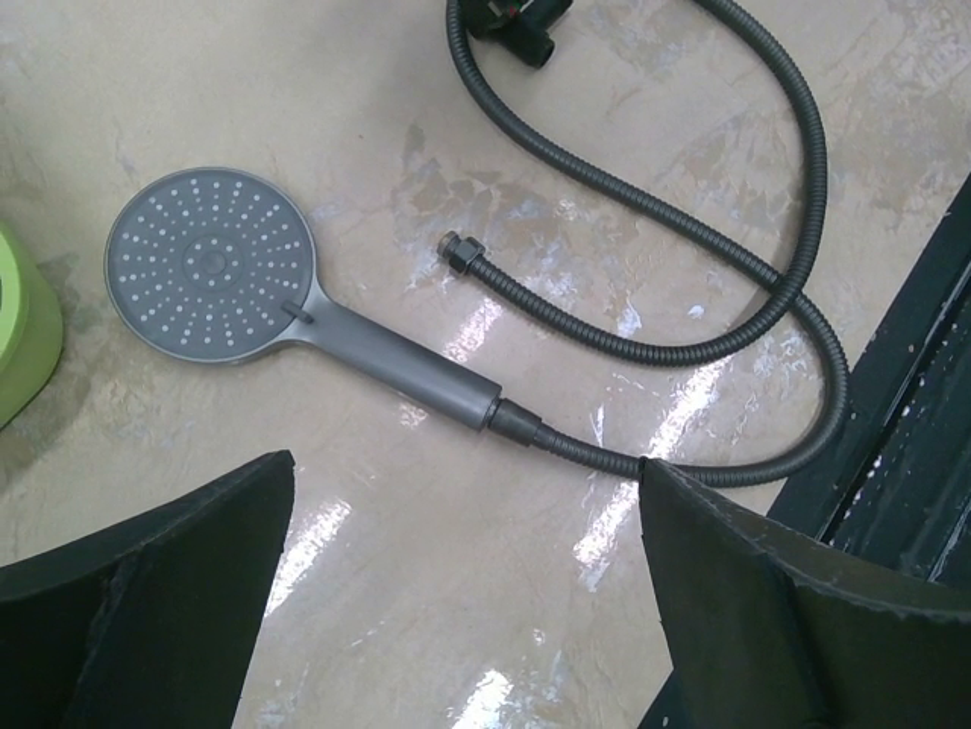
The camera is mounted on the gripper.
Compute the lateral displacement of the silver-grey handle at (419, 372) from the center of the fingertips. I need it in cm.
Left: 3.5 centimeters

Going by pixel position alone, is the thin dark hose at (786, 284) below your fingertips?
No

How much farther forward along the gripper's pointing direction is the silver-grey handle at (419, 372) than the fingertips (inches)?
5.8 inches

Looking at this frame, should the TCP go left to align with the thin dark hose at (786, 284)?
No

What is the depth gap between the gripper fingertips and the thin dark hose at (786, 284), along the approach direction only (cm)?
20.7 centimeters

